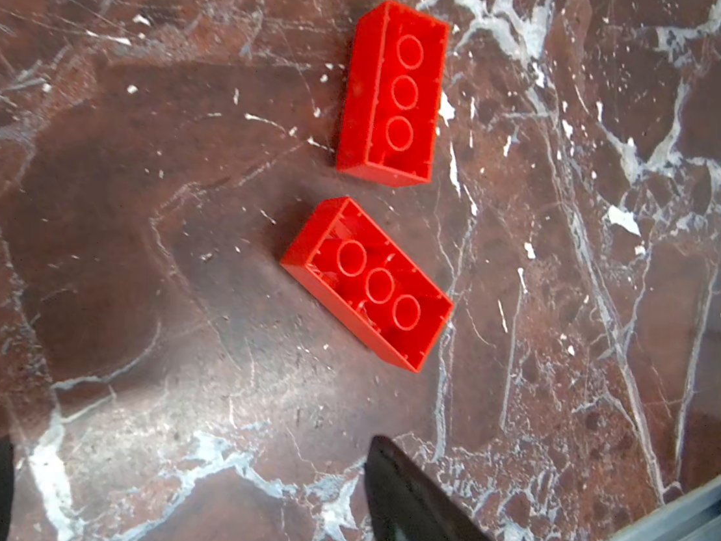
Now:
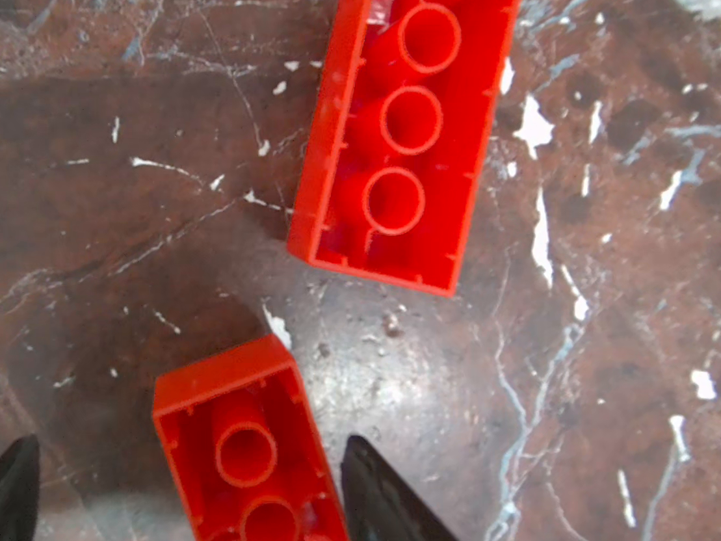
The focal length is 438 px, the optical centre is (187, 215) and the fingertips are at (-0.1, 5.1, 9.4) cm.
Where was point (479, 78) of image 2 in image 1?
[432, 73]
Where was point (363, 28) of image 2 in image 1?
[383, 43]
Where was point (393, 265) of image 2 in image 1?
[401, 166]
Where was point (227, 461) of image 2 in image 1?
[342, 263]
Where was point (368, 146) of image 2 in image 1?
[386, 104]
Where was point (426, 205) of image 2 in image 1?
[414, 136]
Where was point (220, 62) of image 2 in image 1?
[292, 60]
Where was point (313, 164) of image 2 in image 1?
[350, 118]
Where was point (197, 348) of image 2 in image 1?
[285, 232]
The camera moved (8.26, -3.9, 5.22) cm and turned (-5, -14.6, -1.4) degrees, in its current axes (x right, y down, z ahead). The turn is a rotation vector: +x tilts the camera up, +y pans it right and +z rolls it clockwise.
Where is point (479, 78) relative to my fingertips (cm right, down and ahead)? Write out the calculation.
In image 1: (432, 73)
Lens distortion: small
Corrected for the turn = (432, 73) rotated by (5, 14.6, 1.4) degrees = (627, 2)
Disparity in x = 627 − 479 = 148 px
Pixels from centre = 627 − 187 = 440 px
Depth = (focal length × move right − pixels from centre × move ahead) ÷ disparity = (438 × 8.26 − 440 × 5.22) ÷ 148 = (3617.88 − 2296.8) ÷ 148 = 1321.08 ÷ 148 = 8.9 cm
Right of the camera ≈ 6.0 cm
Down from the camera ≈ -2.6 cm
Offset = (right, down, depth) − fingertips = (6.0, -2.6, 8.9) − (-0.1, 5.1, 9.4) = (6.1, -7.7, -0.5) cm
Is that point where the fingertips would close? no
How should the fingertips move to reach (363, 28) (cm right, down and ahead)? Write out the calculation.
In image 1: (383, 43)
Lens distortion: small
Corrected for the turn = (383, 43) rotated by (5, 14.6, 1.4) degrees = (557, -31)
Disparity in x = 557 − 363 = 194 px
Pixels from centre = 557 − 187 = 370 px
Depth = (focal length × move right − pixels from centre × move ahead) ÷ disparity = (438 × 8.26 − 370 × 5.22) ÷ 194 = (3617.88 − 1931.4) ÷ 194 = 1686.48 ÷ 194 = 8.7 cm
Right of the camera ≈ 3.5 cm
Down from the camera ≈ -3.5 cm
Offset = (right, down, depth) − fingertips = (3.5, -3.5, 8.7) − (-0.1, 5.1, 9.4) = (3.6, -8.6, -0.7) cm
Is that point where the fingertips would close? no
